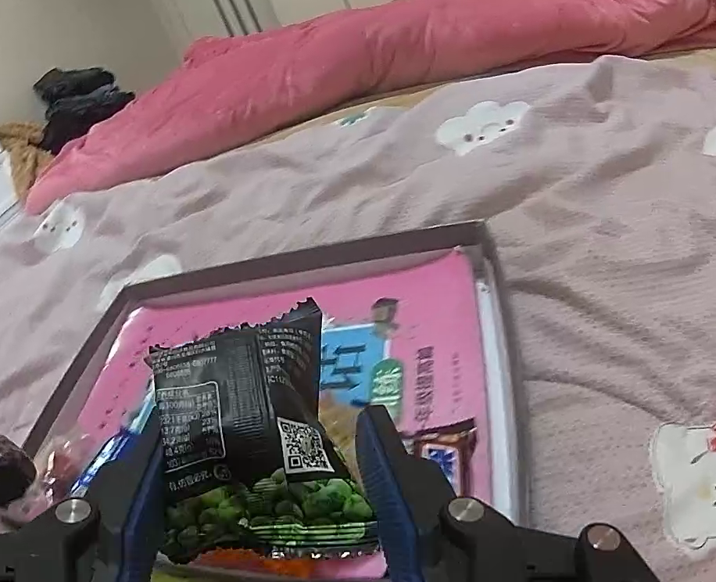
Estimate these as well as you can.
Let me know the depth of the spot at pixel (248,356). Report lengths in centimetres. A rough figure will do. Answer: Approximately 11 centimetres
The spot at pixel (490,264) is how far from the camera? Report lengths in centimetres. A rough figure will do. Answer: Approximately 30 centimetres
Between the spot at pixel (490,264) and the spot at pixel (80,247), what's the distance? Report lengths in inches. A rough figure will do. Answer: Approximately 19 inches
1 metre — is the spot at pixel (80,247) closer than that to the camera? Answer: Yes
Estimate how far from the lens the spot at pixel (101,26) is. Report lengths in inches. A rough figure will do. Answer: Approximately 90 inches
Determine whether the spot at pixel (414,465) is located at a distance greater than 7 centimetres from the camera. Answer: Yes
